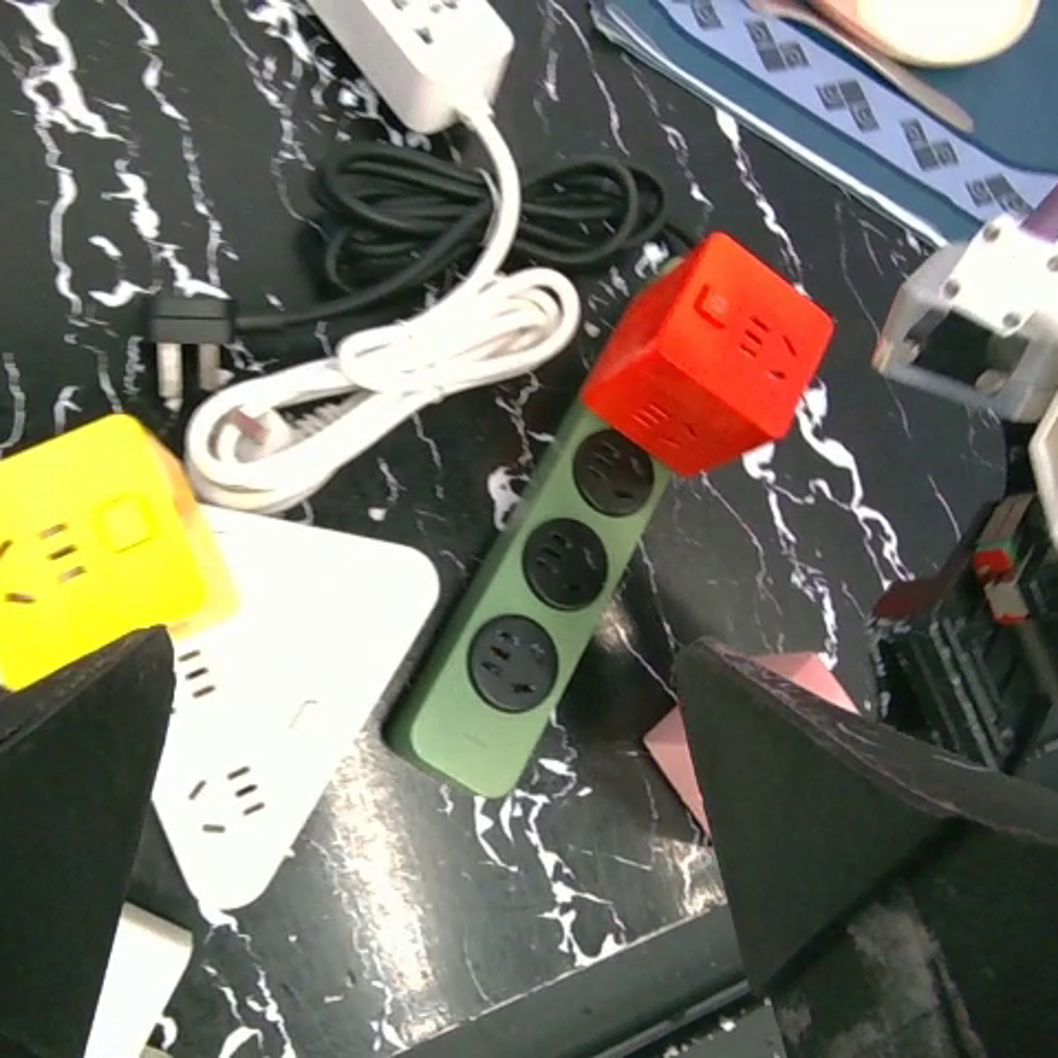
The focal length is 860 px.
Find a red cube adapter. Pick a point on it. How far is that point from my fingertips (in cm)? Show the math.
Where the fingertips would meet: pixel (430, 648), depth ~ 14.9 cm
Red cube adapter: pixel (706, 369), depth ~ 30.0 cm
Forward = object depth - fingertip depth = 30.0 - 14.9 = 15.1 cm
Right of the fingertips ~ 9.4 cm
Down from the fingertips ~ -7.8 cm
Distance = sqrt(forward**2 + right**2 + down**2) = sqrt(15.1**2 + 9.4**2 + (-7.8)**2) = 19.4 cm
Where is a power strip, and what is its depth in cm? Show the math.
Pixel: (285, 682)
Edges: (241, 903), (328, 532)
Apparent span = sqrt((328 - 241)**2 + (903 - 532)**2) = 381 px
Actual span ~ 12.5 cm
Distance = focal length * actual span / apparent span = 860 * 12.5 / 381 = 28.2 cm
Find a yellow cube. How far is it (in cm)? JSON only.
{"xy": [78, 541], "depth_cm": 22.7}
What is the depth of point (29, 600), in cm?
22.5
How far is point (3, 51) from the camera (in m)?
0.339
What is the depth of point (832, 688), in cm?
32.4
